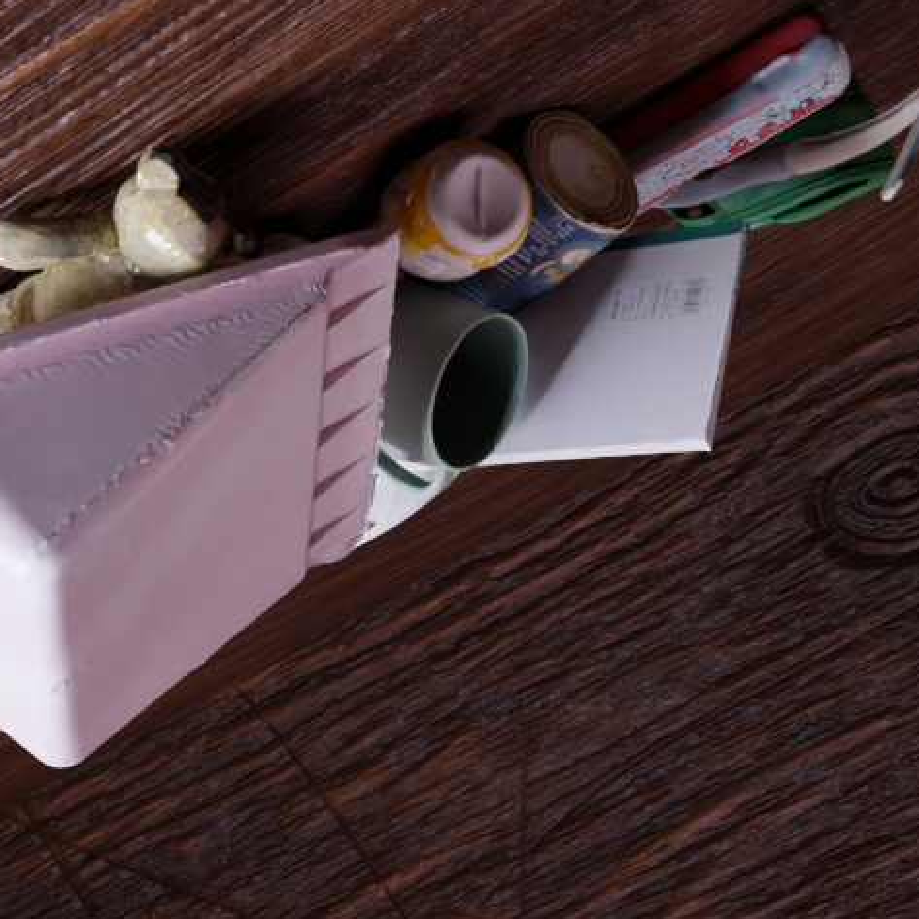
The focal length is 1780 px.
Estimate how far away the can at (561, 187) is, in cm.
93.5
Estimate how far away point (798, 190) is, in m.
1.14
